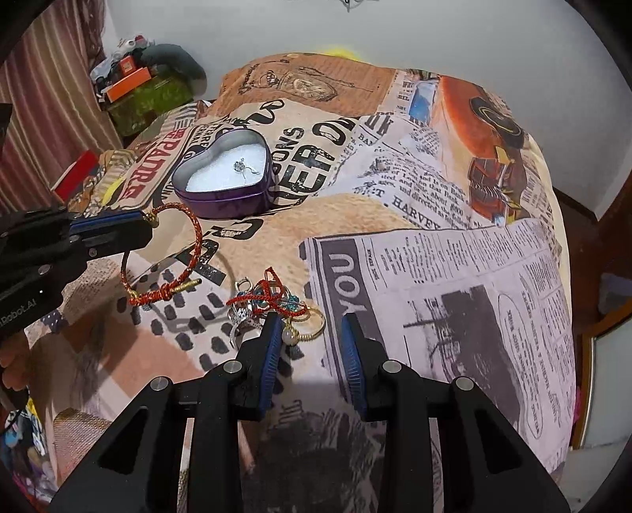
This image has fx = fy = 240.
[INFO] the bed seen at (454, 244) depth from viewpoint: 180 millimetres
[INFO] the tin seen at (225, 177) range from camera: 210 millimetres
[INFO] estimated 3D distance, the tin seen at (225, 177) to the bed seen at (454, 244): 213 millimetres
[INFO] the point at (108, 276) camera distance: 164 millimetres
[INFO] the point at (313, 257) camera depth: 151 millimetres
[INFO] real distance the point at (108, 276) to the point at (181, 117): 934 millimetres
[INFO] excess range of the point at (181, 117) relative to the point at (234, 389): 716 millimetres
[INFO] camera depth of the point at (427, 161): 278 millimetres
